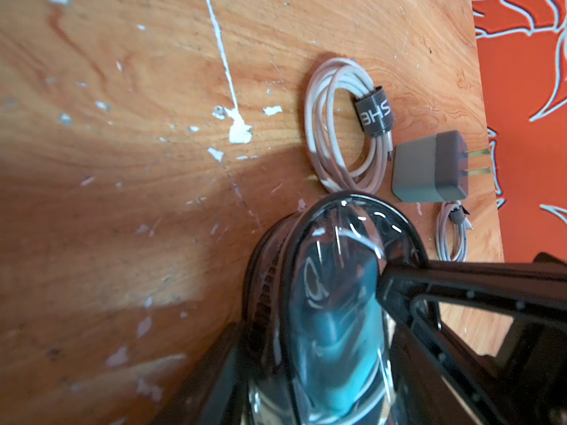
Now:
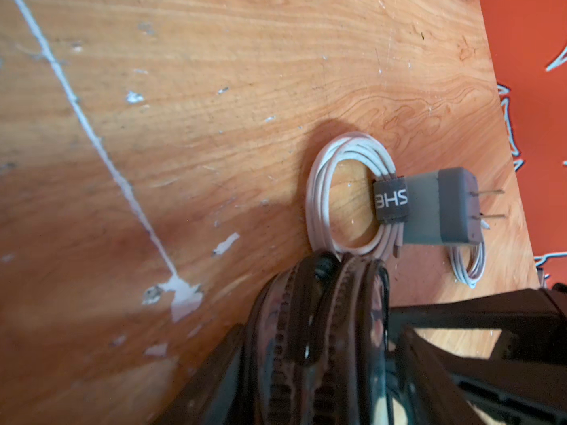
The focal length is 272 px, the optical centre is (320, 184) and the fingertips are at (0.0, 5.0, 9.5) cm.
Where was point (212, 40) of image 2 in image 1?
out of view
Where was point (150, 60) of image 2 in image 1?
out of view
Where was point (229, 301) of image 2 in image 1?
[268, 153]
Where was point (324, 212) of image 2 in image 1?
[330, 130]
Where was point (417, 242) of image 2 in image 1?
[411, 194]
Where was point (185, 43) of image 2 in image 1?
out of view
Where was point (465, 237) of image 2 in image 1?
[455, 183]
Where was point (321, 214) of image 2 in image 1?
[326, 129]
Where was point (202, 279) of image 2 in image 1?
[253, 124]
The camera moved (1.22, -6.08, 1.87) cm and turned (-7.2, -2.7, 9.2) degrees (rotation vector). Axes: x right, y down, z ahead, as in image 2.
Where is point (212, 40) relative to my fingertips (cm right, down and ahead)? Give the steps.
Same point in image 1: out of view, so can't triangulate
Depth: about 10.1 cm
Right of the camera: about -4.0 cm
Down from the camera: about -5.0 cm
From the fingertips = (right, down, depth) - fingertips = (-4.0, -5.0, 10.1) - (0.0, 5.0, 9.5) = (-4.0, -10.0, 0.6) cm
Is that point where the fingertips would close? no
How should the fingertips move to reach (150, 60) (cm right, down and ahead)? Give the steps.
Same point in image 1: out of view, so can't triangulate
Depth: about 8.6 cm
Right of the camera: about -5.4 cm
Down from the camera: about -3.7 cm
From the fingertips = (right, down, depth) - fingertips = (-5.4, -3.7, 8.6) - (0.0, 5.0, 9.5) = (-5.4, -8.7, -0.9) cm
Is that point where the fingertips would close? no
